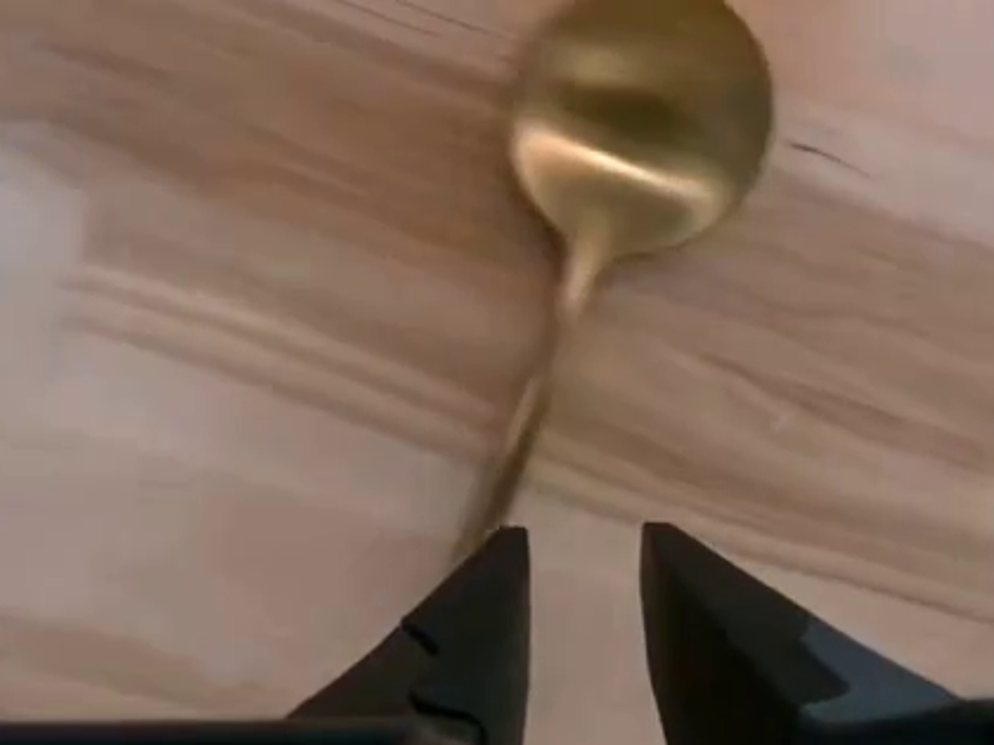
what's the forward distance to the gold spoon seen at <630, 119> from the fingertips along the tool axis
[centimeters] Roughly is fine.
Looks like 3 centimeters.
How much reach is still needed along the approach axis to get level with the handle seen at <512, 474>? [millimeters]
The handle seen at <512, 474> is 26 millimeters ahead.
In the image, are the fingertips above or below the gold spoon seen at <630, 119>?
In the image, the fingertips are below the gold spoon seen at <630, 119>.
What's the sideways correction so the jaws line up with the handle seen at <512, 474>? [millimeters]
Something like 11 millimeters to the left.
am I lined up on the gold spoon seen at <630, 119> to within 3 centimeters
nope
